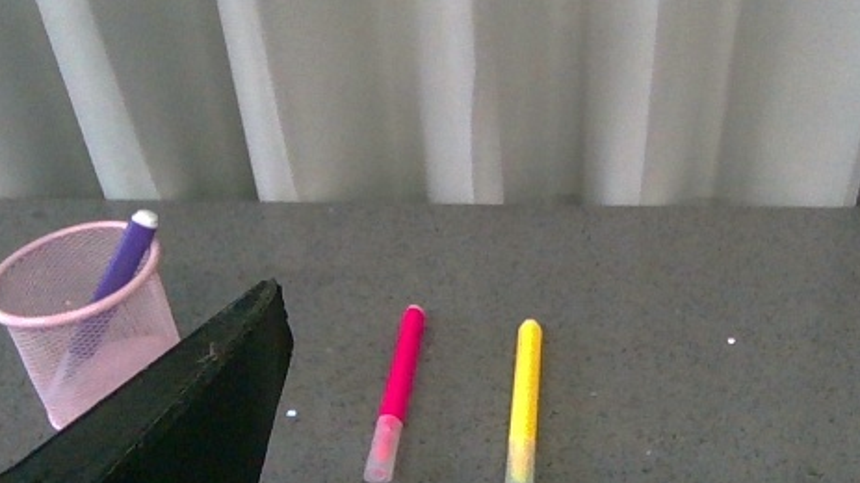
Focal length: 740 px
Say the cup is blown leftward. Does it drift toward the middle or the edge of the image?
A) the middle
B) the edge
B) the edge
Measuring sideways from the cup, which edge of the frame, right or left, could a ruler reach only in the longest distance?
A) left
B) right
B) right
